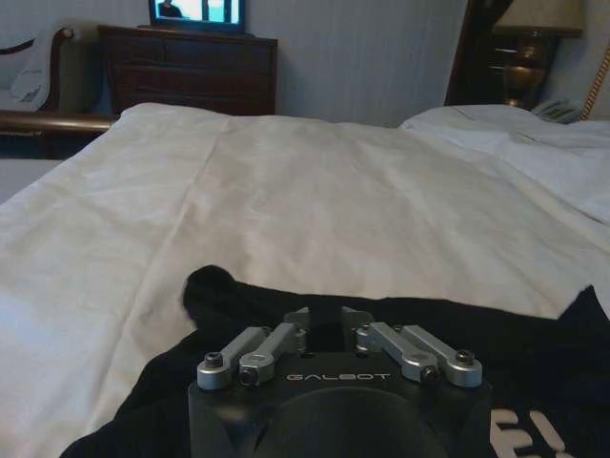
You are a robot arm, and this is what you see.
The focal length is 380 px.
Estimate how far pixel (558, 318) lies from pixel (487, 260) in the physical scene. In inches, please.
Roughly 5.3 in.
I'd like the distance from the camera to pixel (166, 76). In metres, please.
The depth is 2.557 m.
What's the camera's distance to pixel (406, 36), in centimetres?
It's roughly 310.3 cm from the lens.
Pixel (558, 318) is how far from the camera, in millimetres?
Looks like 384 mm.
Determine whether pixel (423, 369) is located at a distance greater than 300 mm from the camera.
No
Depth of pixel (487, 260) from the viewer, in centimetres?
Estimated at 50.8 cm.
